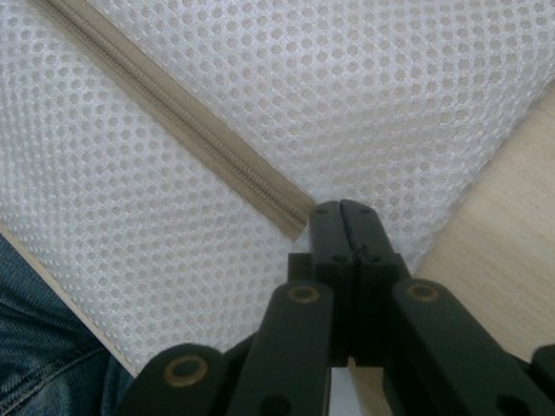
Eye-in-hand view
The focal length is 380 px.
- what depth is point column 124, row 113 at
I need it in mm.
= 123
- Determine whether point column 215, row 198 is located at a distance greater than 200 mm from the camera.
= nope
- Depth order question: does point column 94, row 344 come after point column 0, row 92 going away from the camera?
= yep
- Looking at this photo, what's the depth of point column 278, row 87? I need it in mm.
= 112
